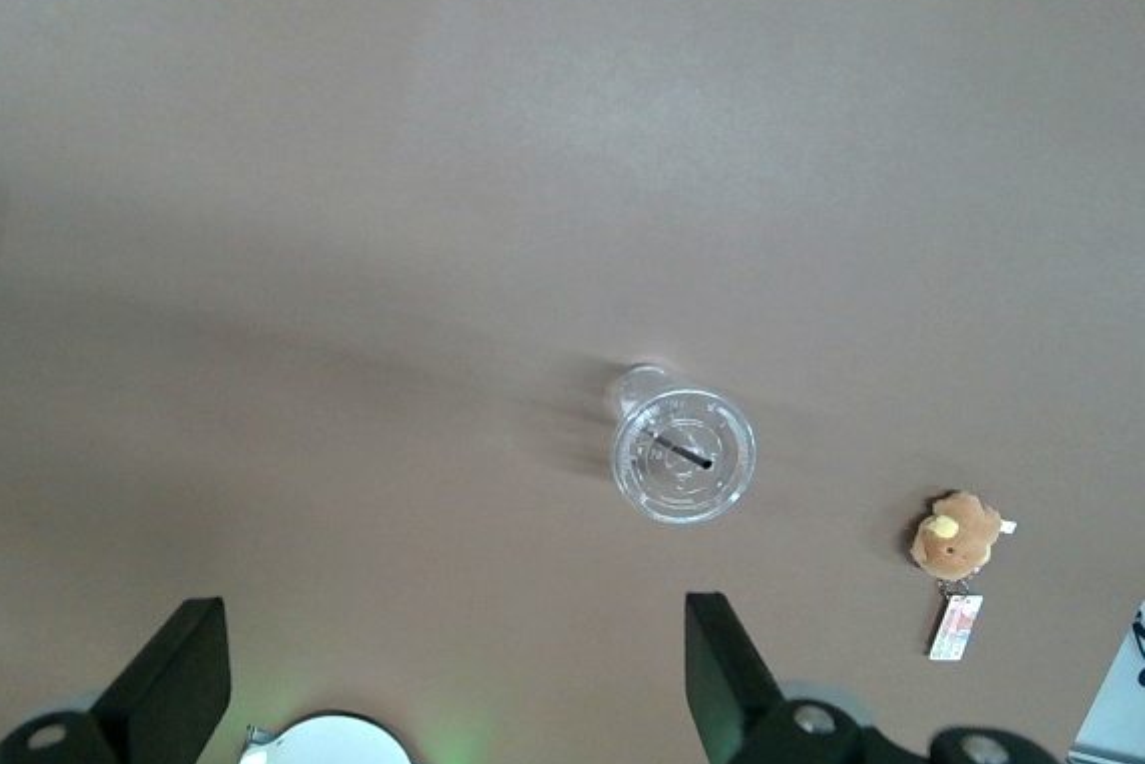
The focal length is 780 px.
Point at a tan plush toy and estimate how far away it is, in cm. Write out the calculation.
Position in the image: (955, 538)
Edges: (933, 573), (980, 502)
Span in the image = √((980 - 933)² + (573 - 502)²) = 85 px
Physical span ≈ 7.5 cm
Distance = focal length · physical span / span in the image = 780 · 7.5 / 85 = 68.8 cm
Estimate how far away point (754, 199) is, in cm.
63.6
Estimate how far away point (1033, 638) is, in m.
0.72
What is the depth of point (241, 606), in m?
0.71
